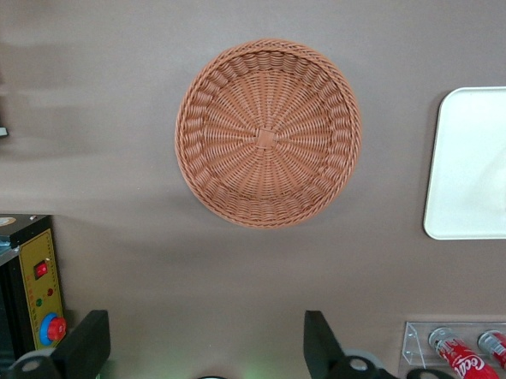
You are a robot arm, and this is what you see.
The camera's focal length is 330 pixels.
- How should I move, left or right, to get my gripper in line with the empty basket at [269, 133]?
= right
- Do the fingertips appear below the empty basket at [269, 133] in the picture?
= yes
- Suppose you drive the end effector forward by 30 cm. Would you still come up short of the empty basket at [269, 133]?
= yes
